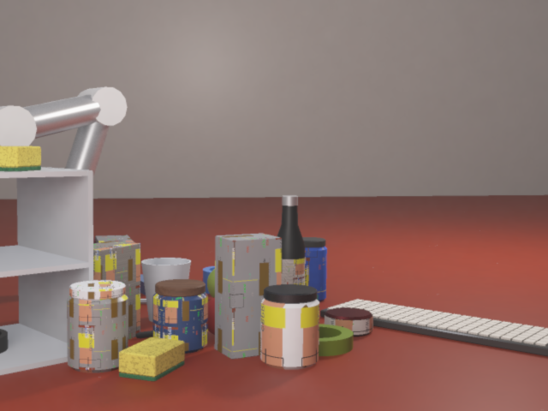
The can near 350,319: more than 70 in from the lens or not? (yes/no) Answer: no
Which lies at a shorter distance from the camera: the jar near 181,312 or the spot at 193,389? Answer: the spot at 193,389
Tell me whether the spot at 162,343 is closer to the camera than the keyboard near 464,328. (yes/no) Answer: yes
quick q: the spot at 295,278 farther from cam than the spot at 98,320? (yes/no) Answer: yes
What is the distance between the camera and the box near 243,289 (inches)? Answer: 46.5 in
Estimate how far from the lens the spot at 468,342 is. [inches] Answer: 50.9 in
